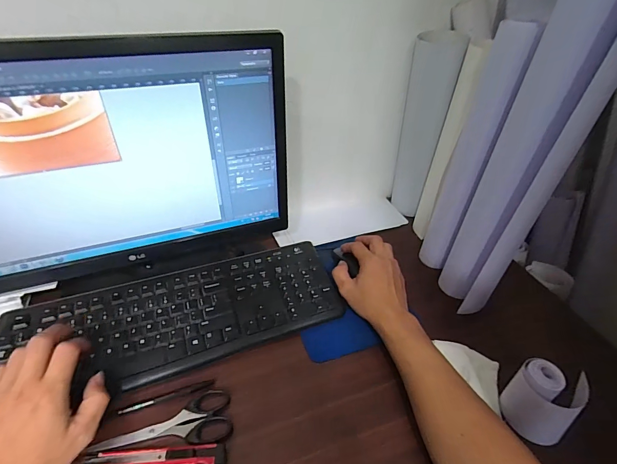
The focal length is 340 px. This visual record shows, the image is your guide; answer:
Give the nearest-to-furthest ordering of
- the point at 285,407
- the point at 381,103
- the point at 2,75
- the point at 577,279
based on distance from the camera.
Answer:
the point at 2,75 → the point at 285,407 → the point at 381,103 → the point at 577,279

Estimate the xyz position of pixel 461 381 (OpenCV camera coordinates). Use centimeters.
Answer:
(17.5, 17.1, 39.3)

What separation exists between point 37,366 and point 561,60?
22.78 inches

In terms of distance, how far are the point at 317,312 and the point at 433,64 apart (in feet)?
1.40

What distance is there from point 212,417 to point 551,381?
371mm

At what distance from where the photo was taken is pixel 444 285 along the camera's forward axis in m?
0.56

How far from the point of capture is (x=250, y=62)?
0.39 metres

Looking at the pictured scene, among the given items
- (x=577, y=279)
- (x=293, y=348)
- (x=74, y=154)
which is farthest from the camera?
(x=577, y=279)

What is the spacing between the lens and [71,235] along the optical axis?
0.49 m

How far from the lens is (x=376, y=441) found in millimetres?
392

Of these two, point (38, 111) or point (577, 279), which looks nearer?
point (38, 111)

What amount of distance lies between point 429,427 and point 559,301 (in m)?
0.39

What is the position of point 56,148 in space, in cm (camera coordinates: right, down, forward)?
(-26.8, -8.9, 36.5)

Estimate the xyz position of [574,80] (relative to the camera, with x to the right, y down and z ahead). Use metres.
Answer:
(0.252, -0.143, 0.325)

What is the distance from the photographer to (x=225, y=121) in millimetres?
416

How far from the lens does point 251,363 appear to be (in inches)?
17.60

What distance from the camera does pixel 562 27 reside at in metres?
0.32

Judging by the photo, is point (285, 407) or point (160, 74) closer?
point (160, 74)

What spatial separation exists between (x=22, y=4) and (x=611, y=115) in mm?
1076

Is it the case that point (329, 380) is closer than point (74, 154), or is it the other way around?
point (74, 154)

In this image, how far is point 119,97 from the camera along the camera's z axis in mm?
475

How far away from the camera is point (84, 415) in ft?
1.10

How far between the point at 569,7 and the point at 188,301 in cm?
53.8
